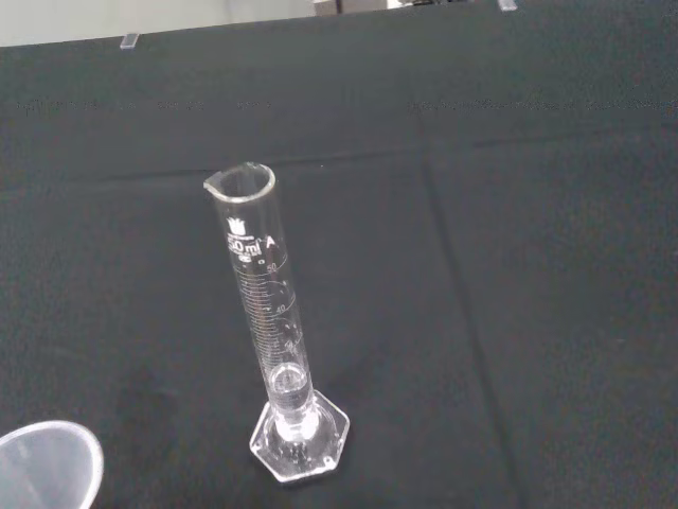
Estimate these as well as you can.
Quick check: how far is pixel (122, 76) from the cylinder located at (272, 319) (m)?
0.574 m

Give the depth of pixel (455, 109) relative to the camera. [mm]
667 mm

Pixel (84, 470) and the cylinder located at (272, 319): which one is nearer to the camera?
pixel (84, 470)

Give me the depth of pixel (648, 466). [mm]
369 mm

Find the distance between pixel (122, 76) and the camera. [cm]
78.0 cm

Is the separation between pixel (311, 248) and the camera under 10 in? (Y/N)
N

